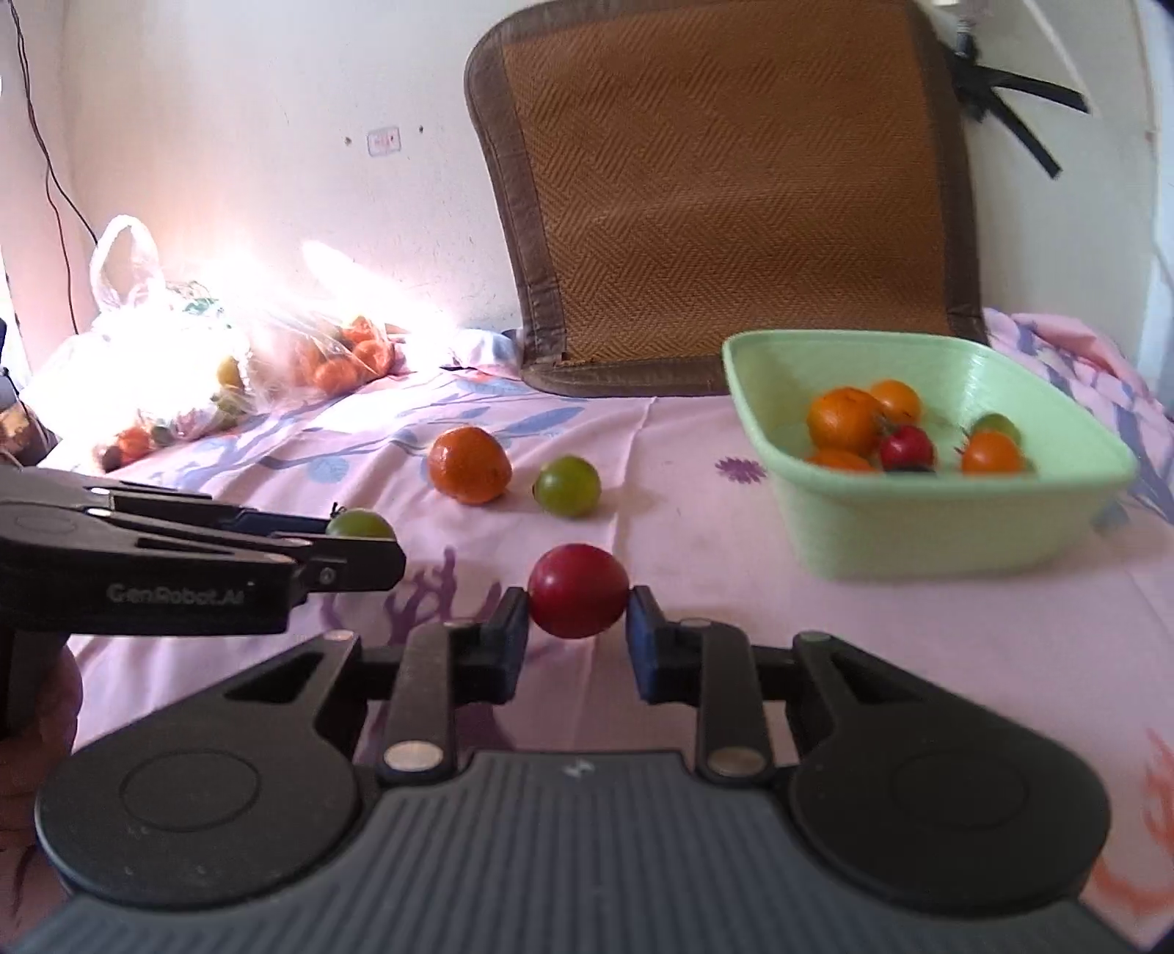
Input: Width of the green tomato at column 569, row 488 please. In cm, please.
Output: 2.8 centimetres
